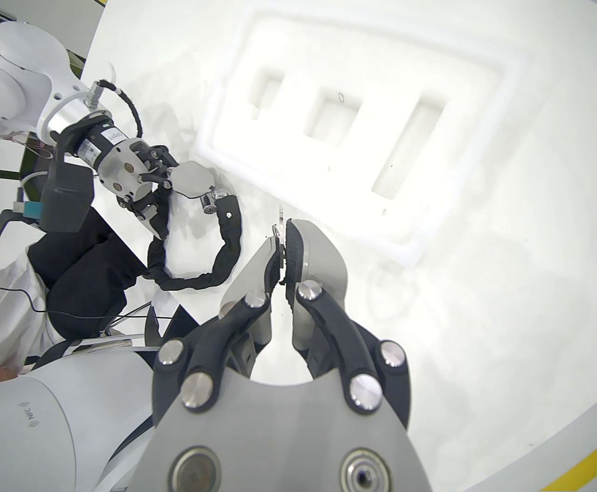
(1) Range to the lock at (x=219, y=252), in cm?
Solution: The lock at (x=219, y=252) is at a depth of 32.5 cm.
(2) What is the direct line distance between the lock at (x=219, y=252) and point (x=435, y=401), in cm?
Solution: Going straight from the lock at (x=219, y=252) to point (x=435, y=401) covers 33.1 cm.
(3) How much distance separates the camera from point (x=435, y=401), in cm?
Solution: In camera coordinates, point (x=435, y=401) has a depth of 24.2 cm.
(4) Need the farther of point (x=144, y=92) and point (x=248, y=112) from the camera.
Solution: Depth comparison of point (x=144, y=92) and point (x=248, y=112): the farther is point (x=144, y=92).
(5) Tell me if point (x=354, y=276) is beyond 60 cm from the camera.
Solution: No.
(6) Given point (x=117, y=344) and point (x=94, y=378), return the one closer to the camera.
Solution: Between point (x=117, y=344) and point (x=94, y=378), the one closer to the camera is point (x=94, y=378).
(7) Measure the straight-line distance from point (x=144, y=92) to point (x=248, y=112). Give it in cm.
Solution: From point (x=144, y=92) to point (x=248, y=112) it is 26.5 cm.
